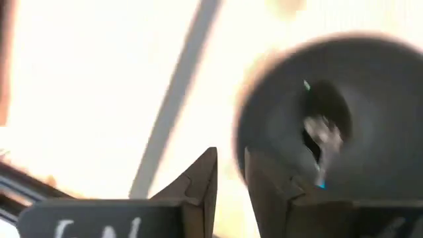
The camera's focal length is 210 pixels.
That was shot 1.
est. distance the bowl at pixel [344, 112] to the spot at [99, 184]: 11.9 in.
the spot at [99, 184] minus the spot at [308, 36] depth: 3.2 in.
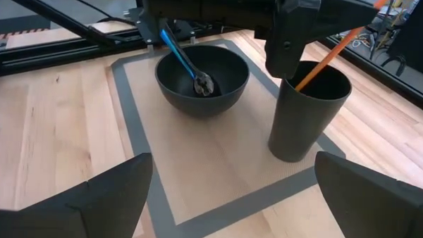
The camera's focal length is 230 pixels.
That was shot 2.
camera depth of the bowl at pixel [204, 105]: 12.8 in.
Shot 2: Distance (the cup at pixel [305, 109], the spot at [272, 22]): 4.1 in.
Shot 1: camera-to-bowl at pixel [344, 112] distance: 7.5 in.
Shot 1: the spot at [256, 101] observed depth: 6.6 in.
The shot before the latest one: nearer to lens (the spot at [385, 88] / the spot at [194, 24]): The spot at [385, 88].
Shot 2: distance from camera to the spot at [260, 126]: 15.1 in.
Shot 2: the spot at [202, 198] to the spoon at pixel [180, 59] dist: 9.2 in.
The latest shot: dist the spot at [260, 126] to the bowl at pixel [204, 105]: 4.5 in.
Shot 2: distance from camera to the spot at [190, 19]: 8.4 in.
